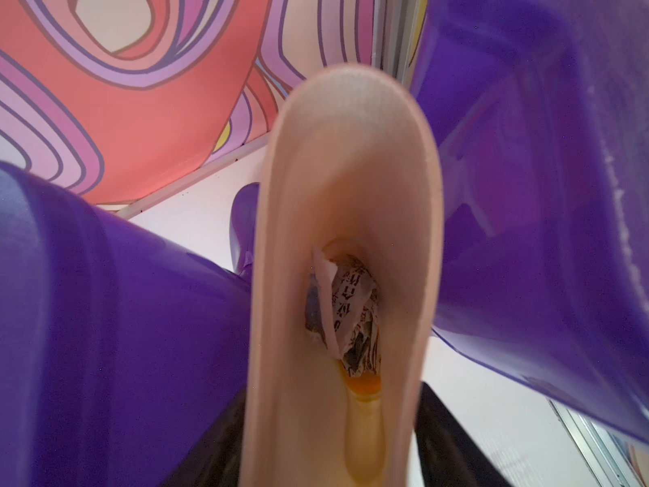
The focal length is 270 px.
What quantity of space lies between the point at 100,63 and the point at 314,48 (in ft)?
0.731

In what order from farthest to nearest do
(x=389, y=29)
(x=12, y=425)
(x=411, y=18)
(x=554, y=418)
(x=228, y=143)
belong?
(x=228, y=143)
(x=389, y=29)
(x=411, y=18)
(x=554, y=418)
(x=12, y=425)

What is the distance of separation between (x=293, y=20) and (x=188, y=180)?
245mm

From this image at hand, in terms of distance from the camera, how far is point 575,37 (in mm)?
71

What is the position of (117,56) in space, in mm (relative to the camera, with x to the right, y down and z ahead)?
(-196, -165, 267)

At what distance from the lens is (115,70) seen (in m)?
0.276

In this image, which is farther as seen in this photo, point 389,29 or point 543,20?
point 389,29

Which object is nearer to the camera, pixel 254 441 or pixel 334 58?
pixel 254 441

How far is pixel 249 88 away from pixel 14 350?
34.8 centimetres

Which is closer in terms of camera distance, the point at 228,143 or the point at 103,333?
the point at 103,333

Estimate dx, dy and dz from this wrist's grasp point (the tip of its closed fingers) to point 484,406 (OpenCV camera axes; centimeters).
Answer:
(16.8, 11.3, 19.1)

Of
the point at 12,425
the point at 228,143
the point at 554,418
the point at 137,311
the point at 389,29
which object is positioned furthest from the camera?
the point at 228,143

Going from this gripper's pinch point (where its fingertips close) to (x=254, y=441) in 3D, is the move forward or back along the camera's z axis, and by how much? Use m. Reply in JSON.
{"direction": "back", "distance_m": 0.026}

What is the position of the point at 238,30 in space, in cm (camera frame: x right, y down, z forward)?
(-8.9, -20.8, 28.9)

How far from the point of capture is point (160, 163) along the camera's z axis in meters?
0.388

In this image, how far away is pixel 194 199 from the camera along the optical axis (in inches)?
15.34

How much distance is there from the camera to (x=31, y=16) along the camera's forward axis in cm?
22.2

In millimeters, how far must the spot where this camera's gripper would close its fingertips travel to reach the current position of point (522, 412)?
300

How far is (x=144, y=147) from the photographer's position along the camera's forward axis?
14.10 inches

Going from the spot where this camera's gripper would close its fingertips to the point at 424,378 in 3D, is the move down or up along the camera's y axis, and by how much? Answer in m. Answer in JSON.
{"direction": "down", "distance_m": 0.091}

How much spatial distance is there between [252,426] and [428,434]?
0.051 meters

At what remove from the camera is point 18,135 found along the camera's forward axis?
0.289 m

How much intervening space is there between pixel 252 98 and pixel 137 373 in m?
0.353

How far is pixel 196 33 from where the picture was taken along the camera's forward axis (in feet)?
0.907

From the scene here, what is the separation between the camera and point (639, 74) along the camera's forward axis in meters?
0.065

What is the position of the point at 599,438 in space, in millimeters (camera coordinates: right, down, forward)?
(291, 191, 275)

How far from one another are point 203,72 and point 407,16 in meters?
0.243
